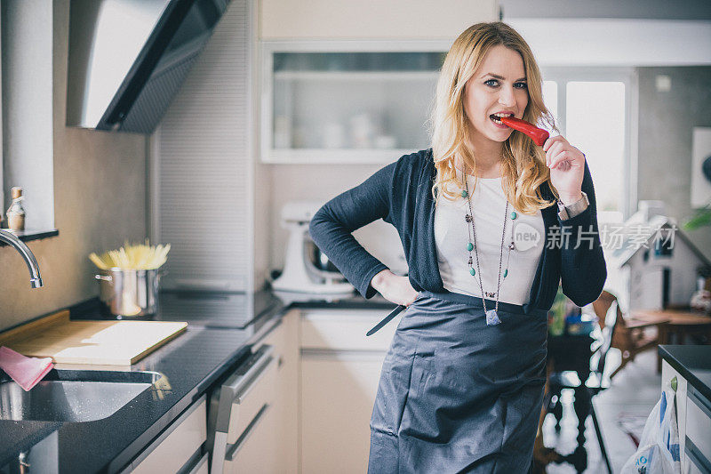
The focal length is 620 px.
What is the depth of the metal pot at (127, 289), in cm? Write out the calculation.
Endpoints: (95, 279), (159, 279)
Physical size ≈ 20.3 cm
Size in the image = 159 − 95 = 64 px
Distance from the camera = focal length × physical size / size in the image = 620 × 20.3 / 64 = 196.7 cm
